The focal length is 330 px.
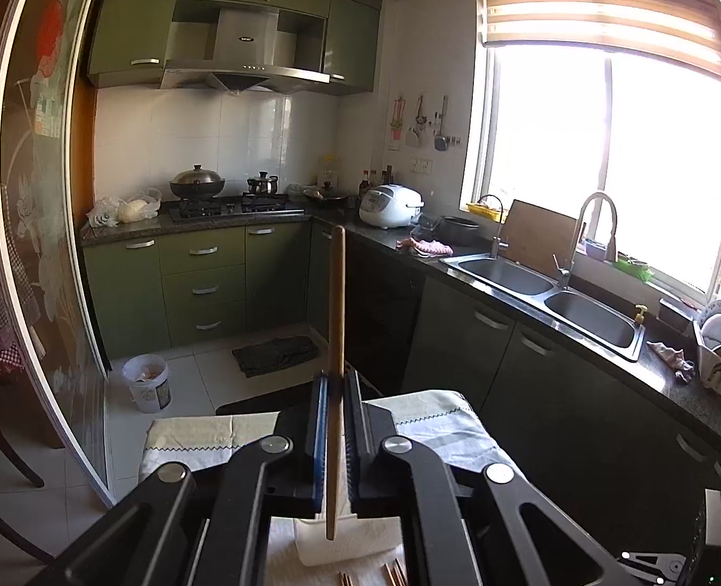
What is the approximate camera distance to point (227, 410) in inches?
55.04

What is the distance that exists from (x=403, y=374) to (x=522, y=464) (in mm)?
656

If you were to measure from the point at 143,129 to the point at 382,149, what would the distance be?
60.57 inches

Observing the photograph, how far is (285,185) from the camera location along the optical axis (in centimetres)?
219.8

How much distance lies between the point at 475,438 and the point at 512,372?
496 mm

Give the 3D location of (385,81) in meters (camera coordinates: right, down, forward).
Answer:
(0.194, -1.388, 1.837)

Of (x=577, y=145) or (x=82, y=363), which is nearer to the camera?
(x=82, y=363)

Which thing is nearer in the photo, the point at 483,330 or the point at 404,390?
the point at 483,330

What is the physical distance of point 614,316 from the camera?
37.96 inches

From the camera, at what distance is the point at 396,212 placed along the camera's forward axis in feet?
5.226

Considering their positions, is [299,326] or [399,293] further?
[299,326]

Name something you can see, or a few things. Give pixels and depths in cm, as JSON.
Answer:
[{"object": "white bucket", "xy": [147, 384], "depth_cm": 120.2}, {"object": "holder", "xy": [368, 541], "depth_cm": 28.3}]

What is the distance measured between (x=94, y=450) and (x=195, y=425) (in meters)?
0.836

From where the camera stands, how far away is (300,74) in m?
1.504

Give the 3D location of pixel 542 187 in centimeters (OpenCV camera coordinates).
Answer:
(90.2, -51.6, 137.8)

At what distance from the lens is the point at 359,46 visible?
1698 millimetres

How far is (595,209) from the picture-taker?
3.789ft

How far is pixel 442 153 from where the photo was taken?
66.50 inches
